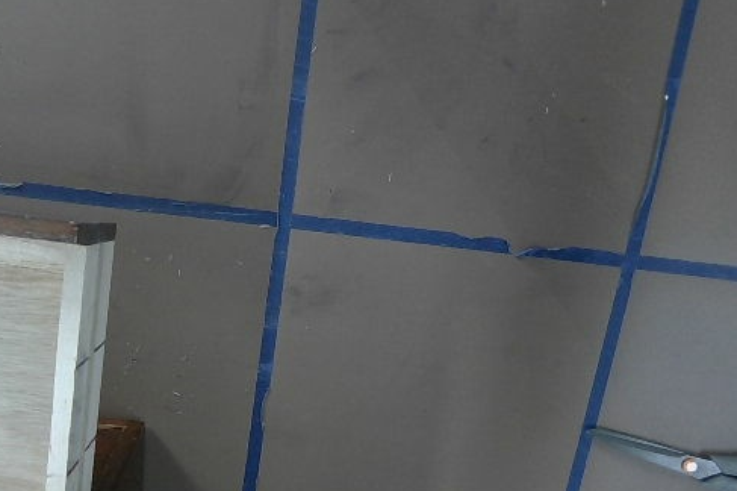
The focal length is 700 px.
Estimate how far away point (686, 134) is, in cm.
45.3
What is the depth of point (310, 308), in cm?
48.1
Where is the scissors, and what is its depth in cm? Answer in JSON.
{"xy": [728, 473], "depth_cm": 50.8}
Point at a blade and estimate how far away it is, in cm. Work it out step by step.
Location: (665, 455)
Edges: (591, 431), (717, 473)
Size in pixels = √((717 - 591)² + (473 - 431)²) = 133 px
Physical size ≈ 10.1 cm
Distance from the camera = focal length × physical size / size in pixels = 700 × 10.1 / 133 = 53.2 cm
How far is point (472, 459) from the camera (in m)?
0.51
